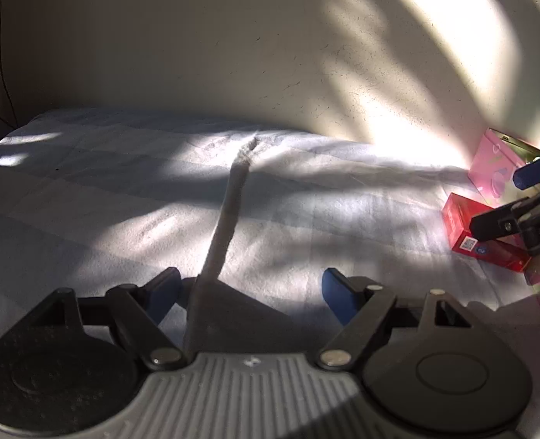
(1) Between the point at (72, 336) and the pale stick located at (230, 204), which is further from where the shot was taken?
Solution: pale stick located at (230, 204)
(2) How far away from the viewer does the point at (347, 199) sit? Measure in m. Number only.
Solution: 0.243
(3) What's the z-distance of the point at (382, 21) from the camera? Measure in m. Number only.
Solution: 0.245
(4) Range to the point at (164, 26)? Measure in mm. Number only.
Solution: 279
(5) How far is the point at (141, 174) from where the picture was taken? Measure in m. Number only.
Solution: 0.241
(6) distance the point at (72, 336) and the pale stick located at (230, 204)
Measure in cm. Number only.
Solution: 16.9
